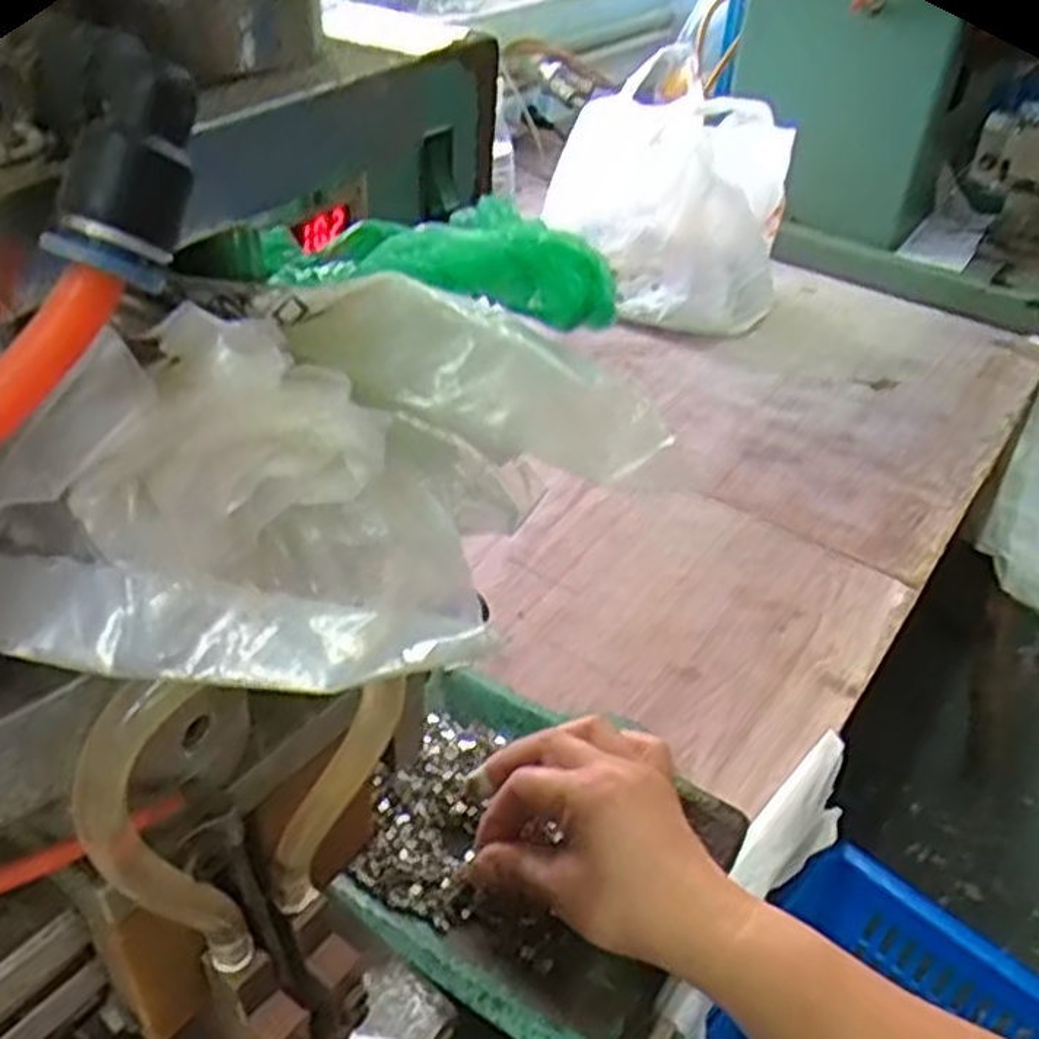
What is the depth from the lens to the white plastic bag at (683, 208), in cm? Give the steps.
Edge pixels: (679, 43), (679, 333)
Real size across the view ≈ 27.6 cm
Size in the image = 333 - 43 = 290 px
Focal length ≈ 990 px
Depth = focal length · real size / size in the image = 990 · 27.6 / 290 = 94.2 cm
